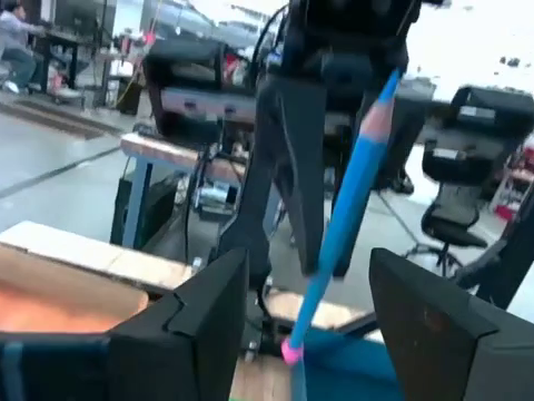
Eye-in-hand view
Compute the lateral displacement of the blue pencil from the center of the fingertips. Round it. Tell me briefly.
1 centimetre to the right, more or less.
From the fingertips, how far forward (along the gripper axis) is the blue pencil? Round it. Answer in a sentence.
The blue pencil is 2 centimetres ahead.
How much up-down offset separates the blue pencil from the TCP's approach line in the tool frame? Round it. Answer in a sentence.
That's 1 centimetre up, gripper frame.
